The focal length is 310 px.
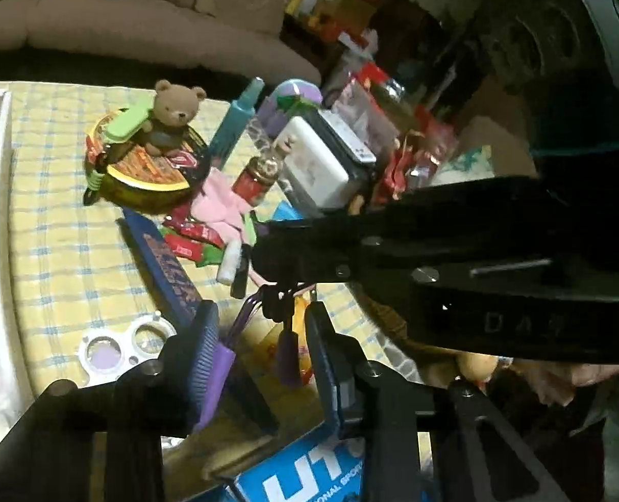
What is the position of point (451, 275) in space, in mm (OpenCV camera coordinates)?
(35, 6, 71)

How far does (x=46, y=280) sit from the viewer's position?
8.50 inches

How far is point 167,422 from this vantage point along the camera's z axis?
6.4 cm

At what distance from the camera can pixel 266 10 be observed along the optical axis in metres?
1.26

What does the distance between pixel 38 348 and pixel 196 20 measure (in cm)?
131.7

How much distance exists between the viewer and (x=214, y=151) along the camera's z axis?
1.358 feet

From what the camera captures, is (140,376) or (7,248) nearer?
(140,376)

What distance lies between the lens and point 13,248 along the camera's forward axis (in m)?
0.20

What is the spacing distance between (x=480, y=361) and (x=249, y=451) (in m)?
0.46

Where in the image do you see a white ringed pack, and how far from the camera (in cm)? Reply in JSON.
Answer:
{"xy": [124, 346], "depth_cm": 23.4}

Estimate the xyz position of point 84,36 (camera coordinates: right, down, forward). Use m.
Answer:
(-0.633, -0.624, 0.574)

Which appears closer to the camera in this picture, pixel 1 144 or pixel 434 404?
pixel 434 404

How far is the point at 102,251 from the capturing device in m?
0.27

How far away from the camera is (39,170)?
0.26 metres

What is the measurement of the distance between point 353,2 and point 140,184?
7.013 ft

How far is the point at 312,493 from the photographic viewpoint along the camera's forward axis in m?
0.20

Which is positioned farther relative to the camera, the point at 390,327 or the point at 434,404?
the point at 390,327

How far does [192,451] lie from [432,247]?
0.836ft
